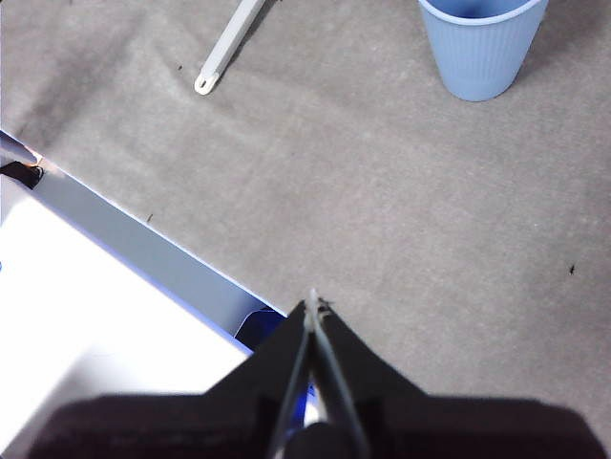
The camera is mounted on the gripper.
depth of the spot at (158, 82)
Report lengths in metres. Depth: 0.445 metres.
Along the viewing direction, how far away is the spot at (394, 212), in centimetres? It's 33.6 centimetres away.
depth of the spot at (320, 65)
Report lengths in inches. Somewhere near 15.3 inches.
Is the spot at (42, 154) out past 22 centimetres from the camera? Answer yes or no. Yes
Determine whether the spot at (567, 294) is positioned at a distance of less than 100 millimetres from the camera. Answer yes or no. No
